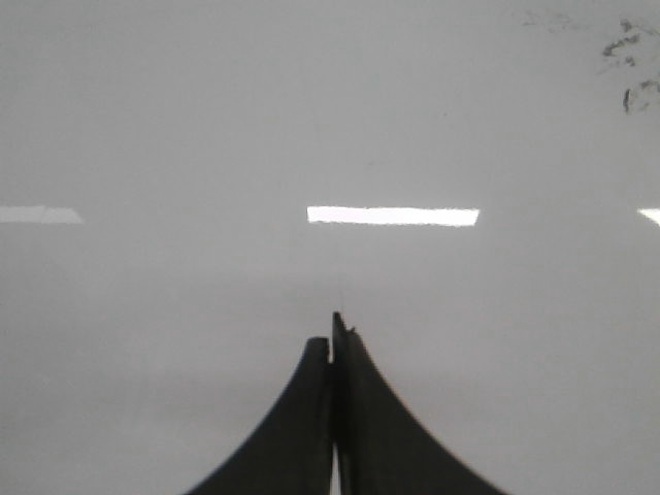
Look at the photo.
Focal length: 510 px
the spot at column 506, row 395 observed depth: 32.1cm
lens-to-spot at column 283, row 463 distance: 6.8cm
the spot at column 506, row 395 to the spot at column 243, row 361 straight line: 16.7cm
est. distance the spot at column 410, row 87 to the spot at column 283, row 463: 29.1cm
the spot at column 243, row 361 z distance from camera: 32.7cm
